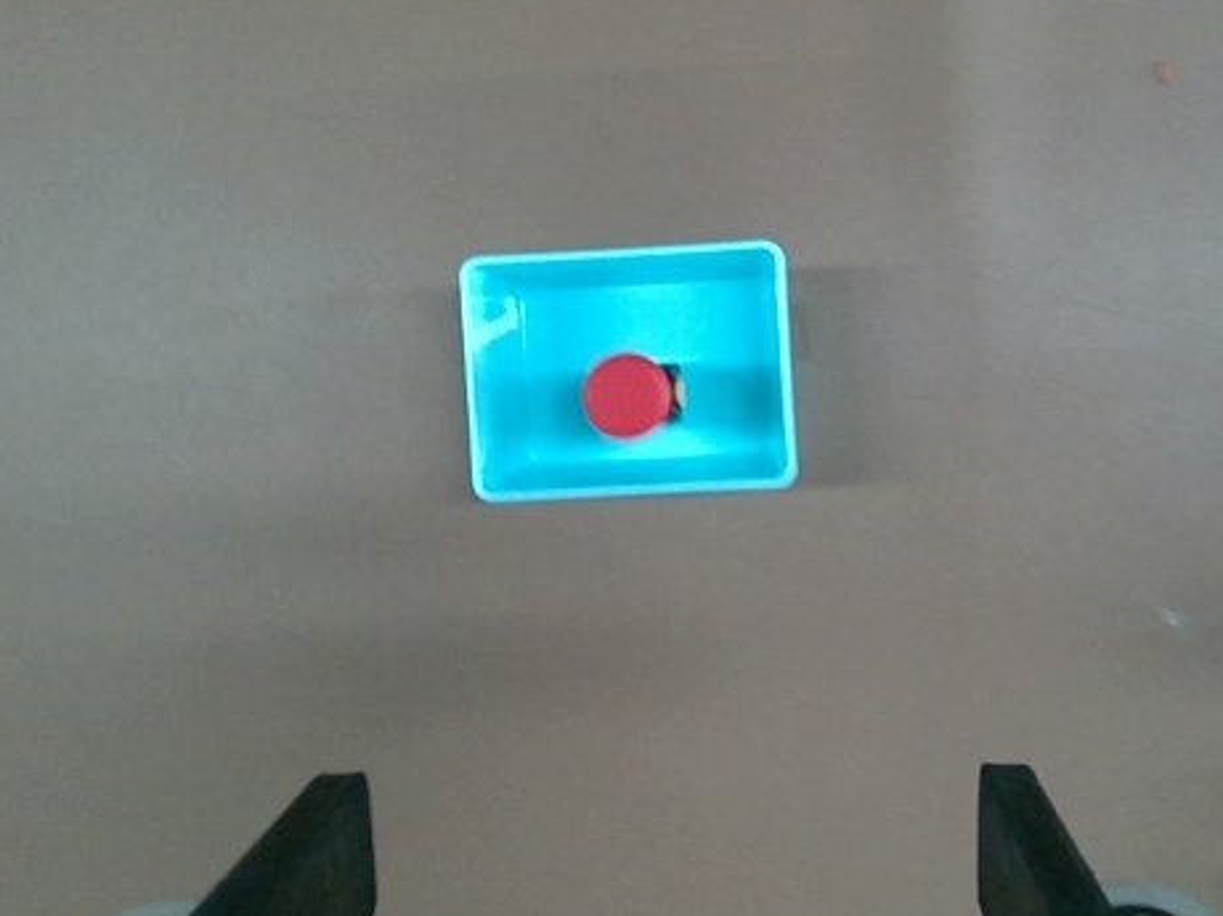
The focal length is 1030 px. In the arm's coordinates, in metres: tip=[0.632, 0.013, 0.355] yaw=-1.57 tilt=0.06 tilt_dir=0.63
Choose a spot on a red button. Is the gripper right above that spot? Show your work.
Red button: at (627, 386)
Spot straight below the gripper: (754, 500)
Gap right in the image ~ -0.052 m
Gap up in the image ~ 0.061 m
Image right, in the arm's axes = (cos(yaw), sin(yaw)) = (cos(-1.57), sin(-1.57)) = (0.001, -1.000)
Image up, in the arm's axes = (-sin(yaw), cos(yaw)) = (1.000, 0.001)
Move = gap right * image right + gap up * image up = -0.052 * (0.001, -1.000) + 0.061 * (1.000, 0.001) = (0.061, 0.052) m
New position = tip + move = (0.632, 0.013) + (0.061, 0.052) = (0.693, 0.065) m
Length of the move = sqrt(0.061**2 + 0.052**2) = 0.080 m
Lined up (within 0.02 m)? 0.080 >= 0.02, so no
